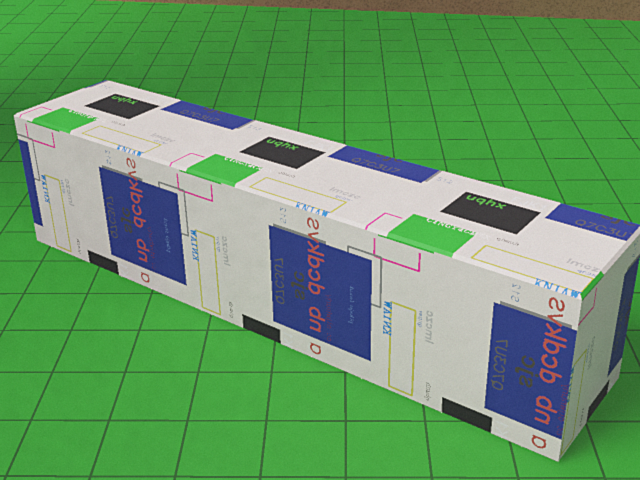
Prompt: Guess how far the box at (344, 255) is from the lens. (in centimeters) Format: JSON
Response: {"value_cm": 23.2}

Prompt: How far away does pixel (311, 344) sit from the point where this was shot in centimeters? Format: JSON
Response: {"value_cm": 25.3}

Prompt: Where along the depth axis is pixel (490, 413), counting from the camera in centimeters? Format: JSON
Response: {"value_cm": 22.4}

